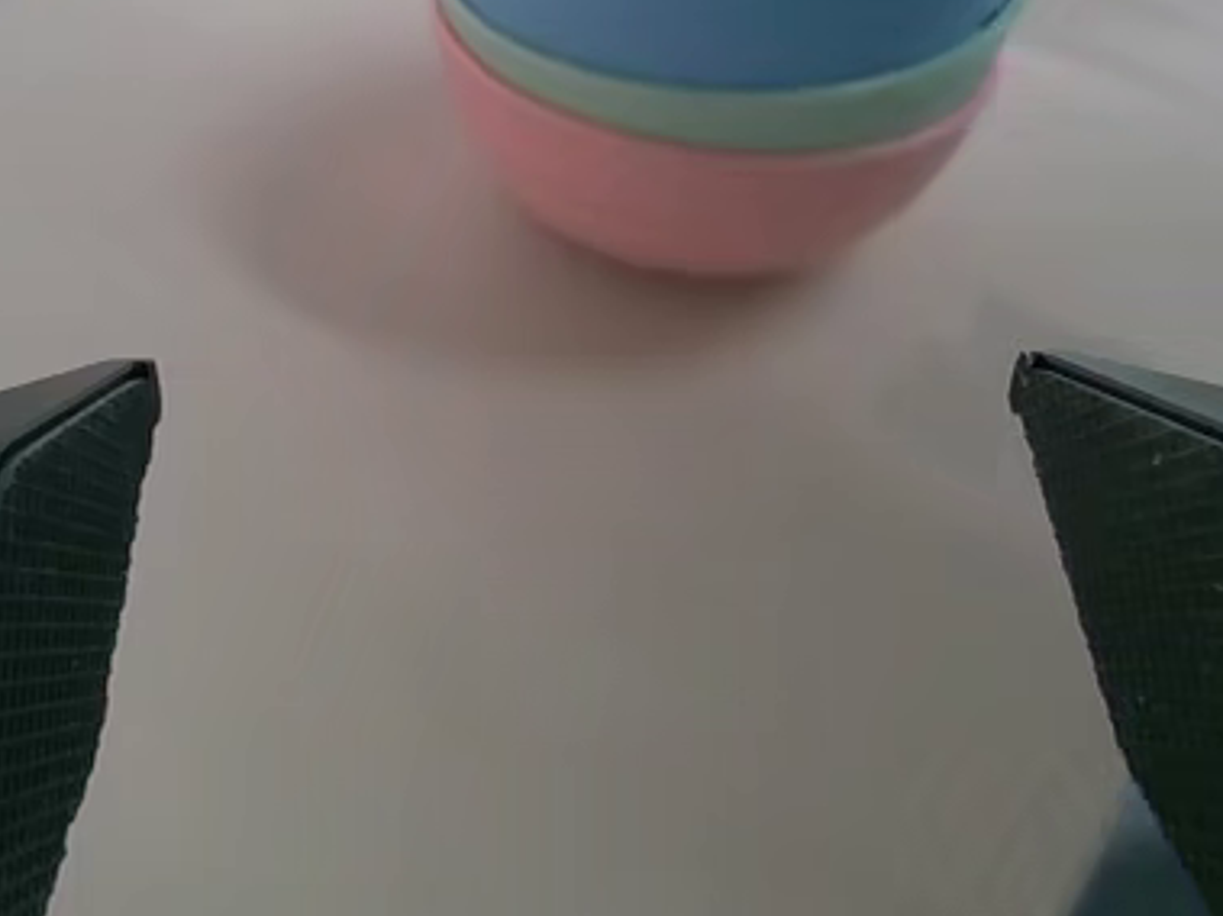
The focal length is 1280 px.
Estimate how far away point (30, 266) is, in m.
0.297
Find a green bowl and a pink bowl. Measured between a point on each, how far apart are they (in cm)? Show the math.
Green bowl: pixel (879, 108), depth ≈ 23.9 cm
Pink bowl: pixel (663, 204), depth ≈ 25.4 cm
Difference in the image plane ≈ 4.2 cm
Depth difference = 25.4 - 23.9 = 1.5 cm
Total distance = √(difference in the image plane² + depth difference²) = √(4.2² + 1.5²) = 4.5 cm
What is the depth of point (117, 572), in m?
0.093
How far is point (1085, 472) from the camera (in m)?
0.093
